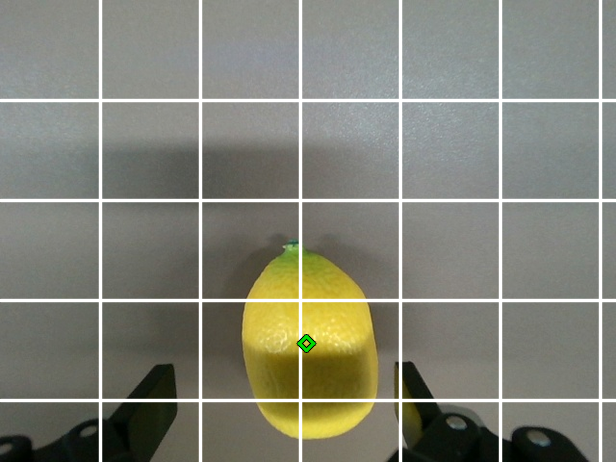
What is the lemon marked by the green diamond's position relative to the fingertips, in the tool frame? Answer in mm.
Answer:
9mm right / 19mm up / 17mm back
